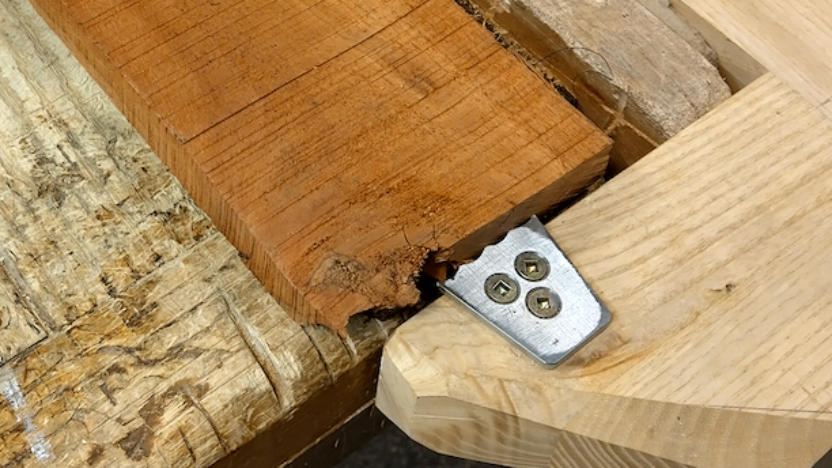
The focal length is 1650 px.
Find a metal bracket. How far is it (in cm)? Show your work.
Pixel: (529, 294)
Endpoints: (476, 257), (594, 336)
Apparent span = sqrt((594 - 476)^2 + (336 - 257)^2) = 142 px
Physical span ≈ 3.8 cm
Distance = focal length * physical span / apparent span = 1650 * 3.8 / 142 = 44.2 cm
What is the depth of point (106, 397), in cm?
44.8
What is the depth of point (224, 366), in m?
0.454
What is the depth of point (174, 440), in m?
0.443
